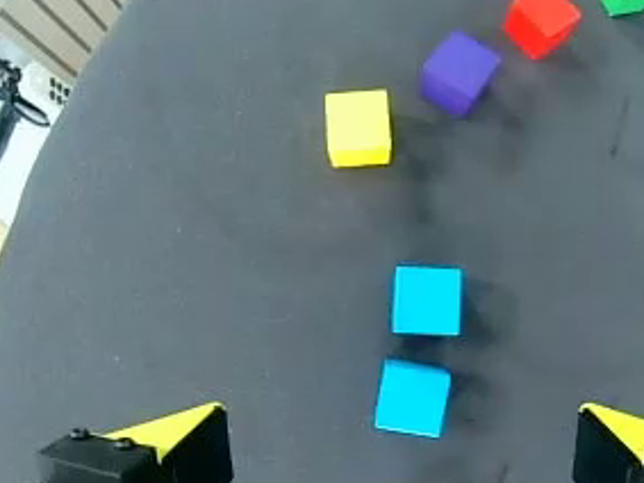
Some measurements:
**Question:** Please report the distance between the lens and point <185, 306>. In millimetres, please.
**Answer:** Approximately 256mm.

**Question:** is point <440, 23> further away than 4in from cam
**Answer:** Yes.

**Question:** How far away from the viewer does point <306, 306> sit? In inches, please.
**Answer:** Approximately 10in.

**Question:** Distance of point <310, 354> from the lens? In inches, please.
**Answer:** Approximately 10in.

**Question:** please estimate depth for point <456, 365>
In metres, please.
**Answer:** Approximately 0.23m.

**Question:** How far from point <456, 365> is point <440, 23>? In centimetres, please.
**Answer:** Approximately 20cm.

